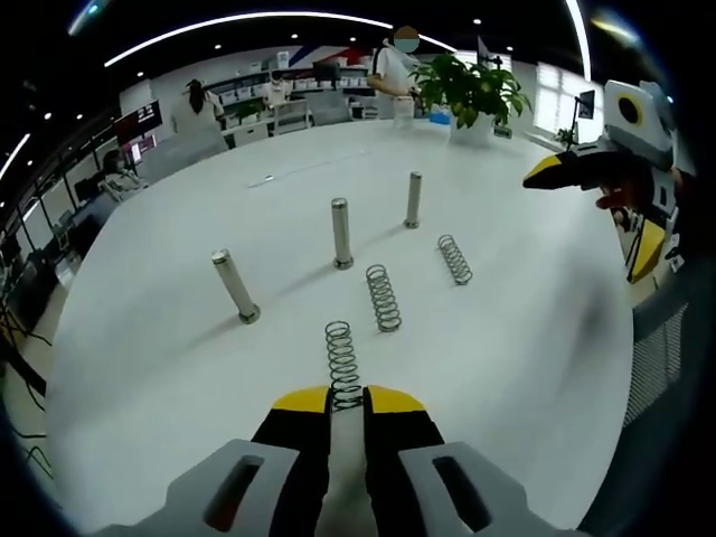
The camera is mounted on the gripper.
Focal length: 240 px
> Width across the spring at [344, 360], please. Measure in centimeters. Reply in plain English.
Around 1.7 centimetres, I'd say.
